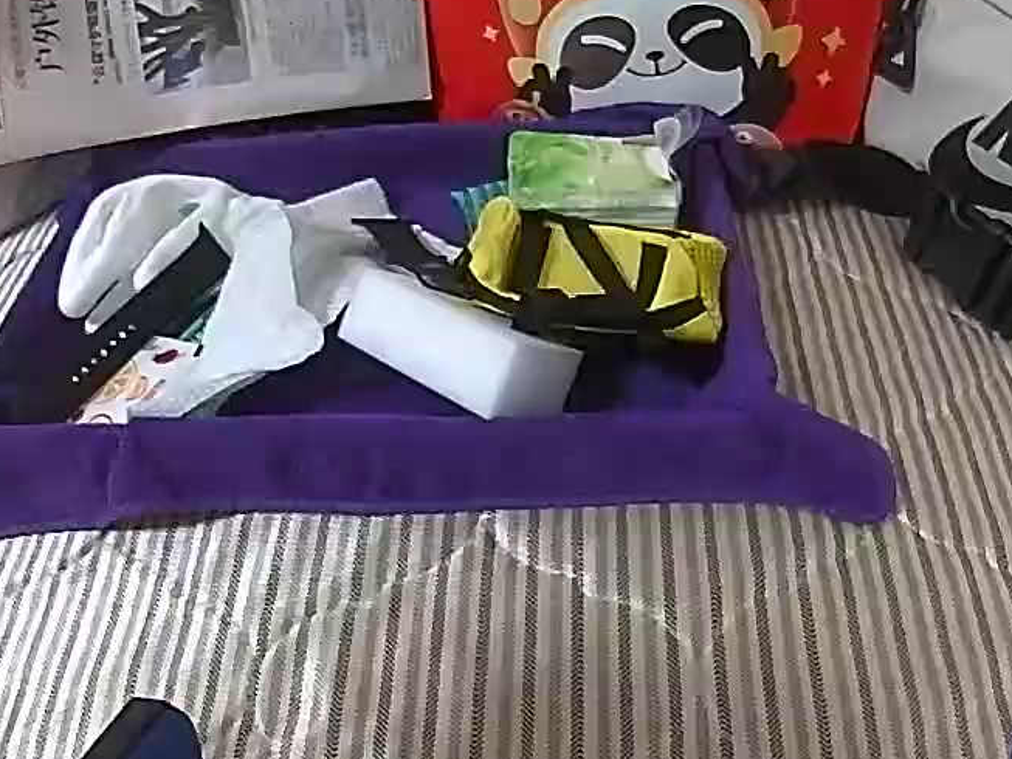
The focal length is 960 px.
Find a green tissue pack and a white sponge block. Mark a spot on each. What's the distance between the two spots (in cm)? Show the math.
Green tissue pack: at (589, 174), depth ~ 40.2 cm
White sponge block: at (457, 344), depth ~ 33.4 cm
Offset across the image ~ 9.3 cm
Depth offset = 40.2 - 33.4 = 6.8 cm
Distance = sqrt(offset across the image**2 + depth offset**2) = sqrt(9.3**2 + 6.8**2) = 11.5 cm
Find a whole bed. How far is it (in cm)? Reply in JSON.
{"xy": [589, 700], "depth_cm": 30.1}
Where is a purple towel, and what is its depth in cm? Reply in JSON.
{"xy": [434, 468], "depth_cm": 33.6}
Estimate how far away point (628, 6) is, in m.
0.427
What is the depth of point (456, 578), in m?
0.331
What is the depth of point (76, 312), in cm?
38.7
